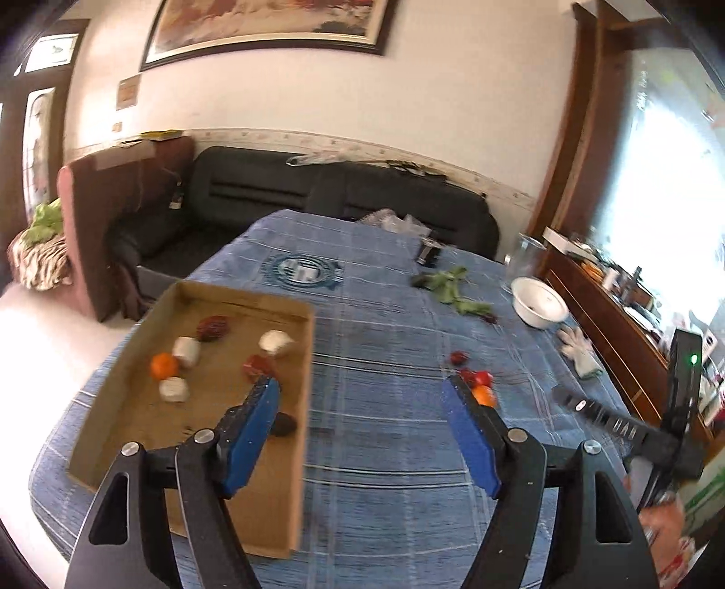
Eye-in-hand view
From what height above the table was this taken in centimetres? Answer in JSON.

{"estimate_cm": 26.0}

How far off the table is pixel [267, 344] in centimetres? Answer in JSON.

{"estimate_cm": 2.5}

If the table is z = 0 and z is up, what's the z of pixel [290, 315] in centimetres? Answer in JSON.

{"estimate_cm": 1.9}

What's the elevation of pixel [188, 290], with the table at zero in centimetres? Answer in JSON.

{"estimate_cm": 3.5}

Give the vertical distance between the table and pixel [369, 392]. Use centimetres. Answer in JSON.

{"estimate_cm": 0.0}

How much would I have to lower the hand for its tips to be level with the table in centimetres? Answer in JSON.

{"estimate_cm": 15.9}

